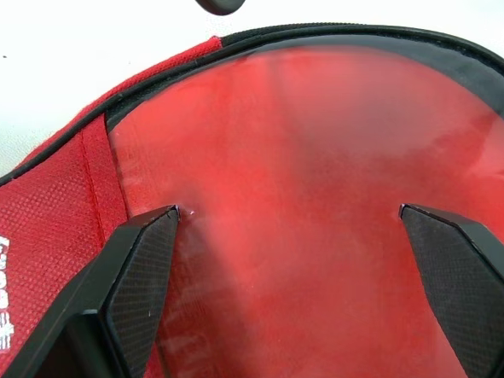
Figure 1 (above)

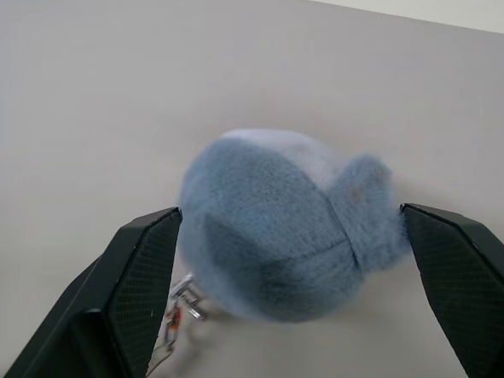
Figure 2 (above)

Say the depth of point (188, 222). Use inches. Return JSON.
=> {"value_in": 4.4}
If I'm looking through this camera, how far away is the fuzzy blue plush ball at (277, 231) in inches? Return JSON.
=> {"value_in": 3.9}
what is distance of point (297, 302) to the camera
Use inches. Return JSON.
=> {"value_in": 4.1}
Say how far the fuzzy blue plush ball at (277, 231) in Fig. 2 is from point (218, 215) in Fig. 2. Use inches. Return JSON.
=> {"value_in": 0.8}
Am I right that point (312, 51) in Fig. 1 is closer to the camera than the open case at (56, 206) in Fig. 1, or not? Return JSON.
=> {"value": false}
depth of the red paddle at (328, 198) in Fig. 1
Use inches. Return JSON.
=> {"value_in": 4.3}
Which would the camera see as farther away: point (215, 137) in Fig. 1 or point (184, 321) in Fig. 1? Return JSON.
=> {"value": "point (215, 137) in Fig. 1"}
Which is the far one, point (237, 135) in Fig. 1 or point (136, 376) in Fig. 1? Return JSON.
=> {"value": "point (237, 135) in Fig. 1"}
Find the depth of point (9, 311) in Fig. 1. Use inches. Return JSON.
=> {"value_in": 3.3}
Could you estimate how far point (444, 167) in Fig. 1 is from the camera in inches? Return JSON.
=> {"value_in": 4.5}
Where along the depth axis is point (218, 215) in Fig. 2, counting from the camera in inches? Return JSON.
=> {"value_in": 4.2}
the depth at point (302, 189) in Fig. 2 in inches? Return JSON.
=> {"value_in": 4.0}
